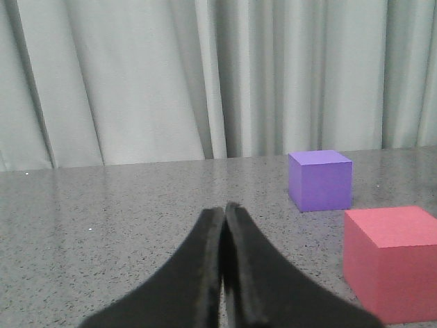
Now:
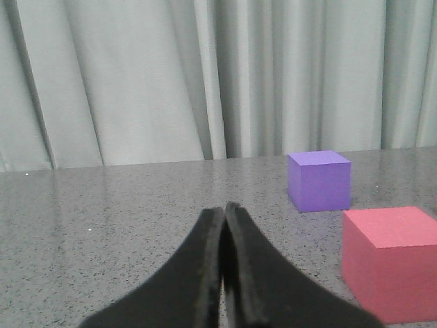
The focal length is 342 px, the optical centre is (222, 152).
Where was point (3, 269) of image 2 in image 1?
[3, 268]
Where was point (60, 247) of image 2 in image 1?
[60, 247]
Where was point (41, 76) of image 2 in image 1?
[41, 75]
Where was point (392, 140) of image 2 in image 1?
[393, 140]
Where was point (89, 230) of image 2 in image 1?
[90, 229]
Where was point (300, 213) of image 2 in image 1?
[301, 213]
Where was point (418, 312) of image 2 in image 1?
[420, 312]
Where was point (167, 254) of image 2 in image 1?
[168, 254]
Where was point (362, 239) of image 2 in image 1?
[364, 238]
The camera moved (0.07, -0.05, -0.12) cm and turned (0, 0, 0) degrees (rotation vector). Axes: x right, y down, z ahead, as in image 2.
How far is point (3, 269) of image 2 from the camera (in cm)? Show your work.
Same point in image 1: (3, 268)
Lens distortion: small
Corrected for the turn = (3, 268) rotated by (0, 0, 0) degrees = (3, 268)
Disparity in y = 268 − 269 = -1 px, too small to triangulate
Depth by eye ≈ 33.7 cm
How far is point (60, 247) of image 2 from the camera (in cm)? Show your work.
Same point in image 1: (60, 247)
Lens distortion: small
Corrected for the turn = (60, 247) rotated by (0, 0, 0) degrees = (60, 247)
Disparity in x = 60 − 60 = 0 px, too small to triangulate
Depth by eye ≈ 37.2 cm
